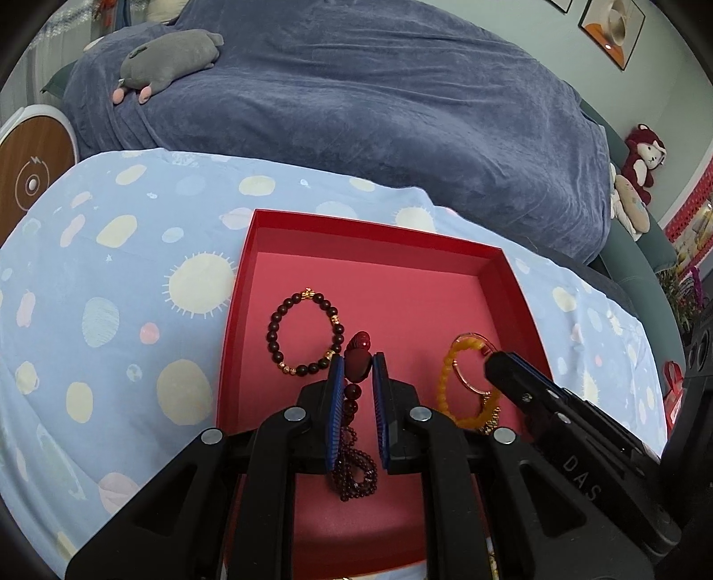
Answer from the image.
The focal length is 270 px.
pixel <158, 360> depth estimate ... 15.6 cm.
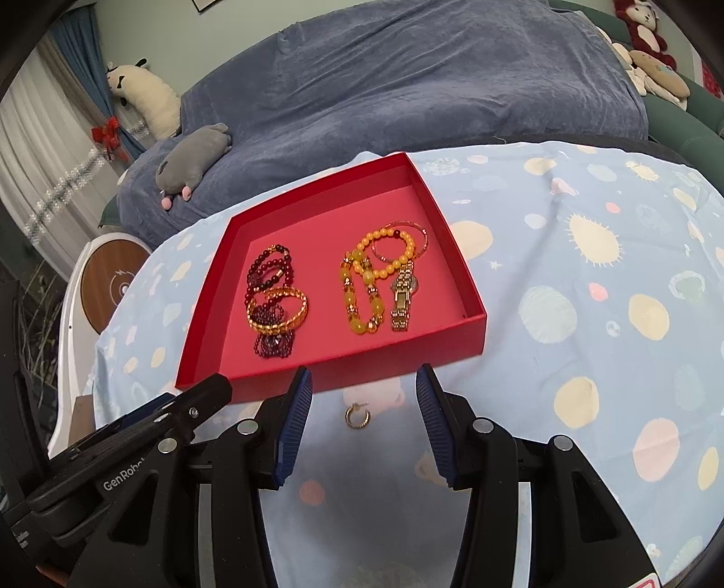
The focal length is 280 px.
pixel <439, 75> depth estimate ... 77.2 cm.
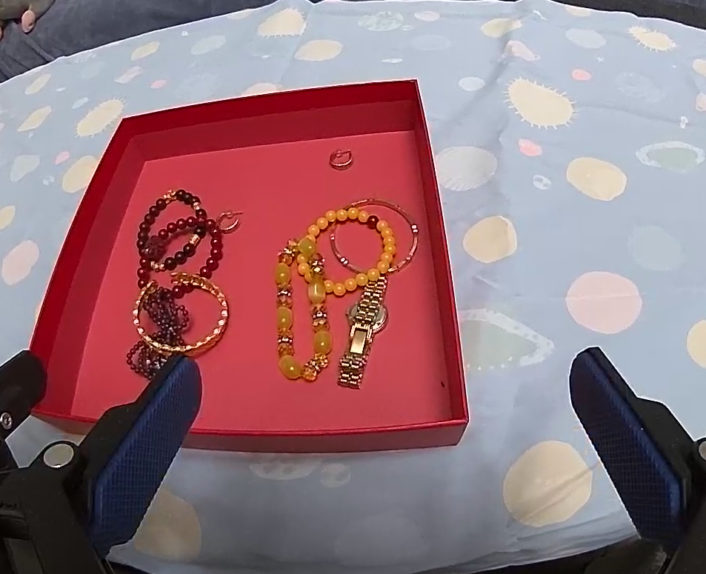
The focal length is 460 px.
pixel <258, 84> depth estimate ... 40.7 cm.
